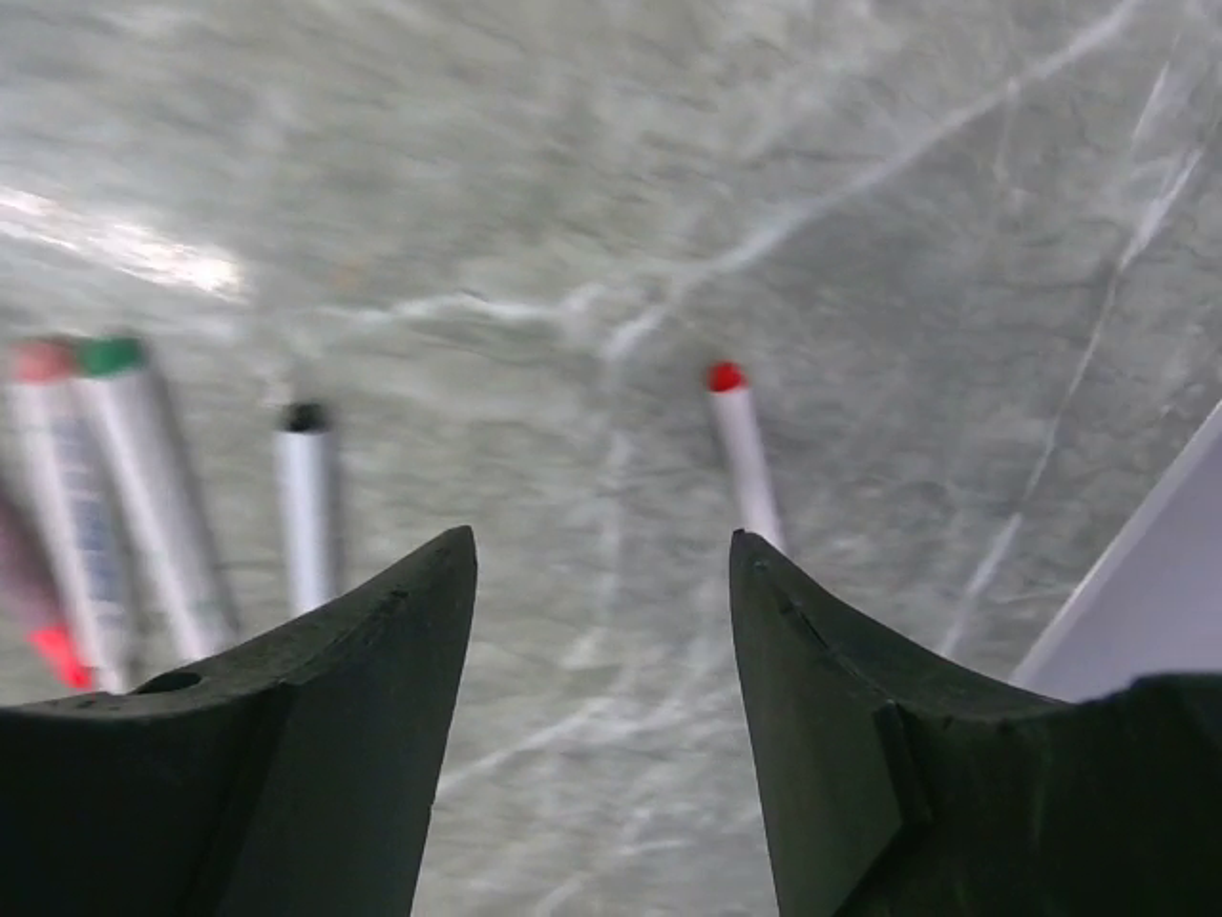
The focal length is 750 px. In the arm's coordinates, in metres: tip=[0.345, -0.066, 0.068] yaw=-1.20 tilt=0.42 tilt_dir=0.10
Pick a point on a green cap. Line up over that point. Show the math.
Green cap: pixel (104, 354)
Going straight down, the gripper lands at: (580, 417)
Error right in the picture ≈ -0.113 m
Error up in the picture ≈ 0.026 m
Picture right, in the arm's axes = (cos(yaw), sin(yaw)) = (cos(-1.20), sin(-1.20)) = (0.362, -0.932)
Picture up, in the arm's axes = (-sin(yaw), cos(yaw)) = (0.932, 0.362)
Move = error right × picture right + error up × picture up = -0.113 × (0.362, -0.932) + 0.026 × (0.932, 0.362) = (-0.017, 0.115) m
Goal = tip + move = (0.345, -0.066) + (-0.017, 0.115) = (0.328, 0.049) m
Length of the move = √((-0.017)² + 0.115²) = 0.116 m
Lined up to begin with (within 0.02 m)? 0.116 ≥ 0.02, so no
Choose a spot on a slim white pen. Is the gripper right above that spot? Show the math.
Slim white pen: pixel (125, 392)
Going straight down, the gripper lands at: (580, 417)
Error right in the picture ≈ -0.110 m
Error up in the picture ≈ 0.017 m
Picture right, in the arm's axes = (cos(yaw), sin(yaw)) = (cos(-1.20), sin(-1.20)) = (0.362, -0.932)
Picture up, in the arm's axes = (-sin(yaw), cos(yaw)) = (0.932, 0.362)
Move = error right × picture right + error up × picture up = -0.110 × (0.362, -0.932) + 0.017 × (0.932, 0.362) = (-0.024, 0.109) m
Goal = tip + move = (0.345, -0.066) + (-0.024, 0.109) = (0.321, 0.043) m
Length of the move = √((-0.024)² + 0.109²) = 0.112 m
Lined up (within 0.02 m)? 0.112 ≥ 0.02, so no
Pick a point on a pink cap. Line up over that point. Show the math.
Pink cap: pixel (44, 362)
Going straight down, the gripper lands at: (580, 417)
Error right in the picture ≈ -0.126 m
Error up in the picture ≈ 0.026 m
Picture right, in the arm's axes = (cos(yaw), sin(yaw)) = (cos(-1.20), sin(-1.20)) = (0.362, -0.932)
Picture up, in the arm's axes = (-sin(yaw), cos(yaw)) = (0.932, 0.362)
Move = error right × picture right + error up × picture up = -0.126 × (0.362, -0.932) + 0.026 × (0.932, 0.362) = (-0.021, 0.127) m
Goal = tip + move = (0.345, -0.066) + (-0.021, 0.127) = (0.324, 0.061) m
Length of the move = √((-0.021)² + 0.127²) = 0.129 m
Lined up to begin with (within 0.02 m)? 0.129 ≥ 0.02, so no
